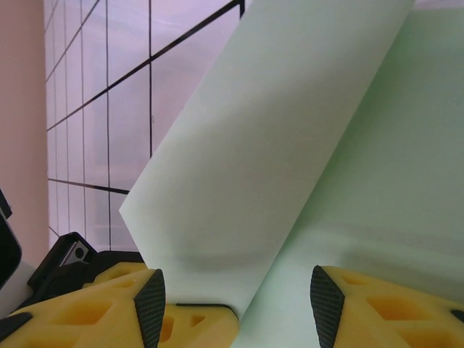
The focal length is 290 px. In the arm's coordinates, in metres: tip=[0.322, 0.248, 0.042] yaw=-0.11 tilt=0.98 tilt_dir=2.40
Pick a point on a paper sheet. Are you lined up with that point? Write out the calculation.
Paper sheet: at (210, 212)
Where the gripper would land if lowered straight down: (297, 266)
Gap right in the image ≈ -0.019 m
Gap up in the image ≈ 0.022 m
Image right, in the arm's axes = (cos(yaw), sin(yaw)) = (cos(-0.11), sin(-0.11)) = (0.994, -0.110)
Image up, in the arm's axes = (-sin(yaw), cos(yaw)) = (0.110, 0.994)
Move = gap right × image right + gap up × image up = -0.019 × (0.994, -0.110) + 0.022 × (0.110, 0.994) = (-0.016, 0.024) m
Goal = tip + move = (0.322, 0.248) + (-0.016, 0.024) = (0.306, 0.272) m
Distance to move = √((-0.016)² + 0.024²) = 0.029 m
Lined up (within 0.02 m)? 0.029 ≥ 0.02, so no
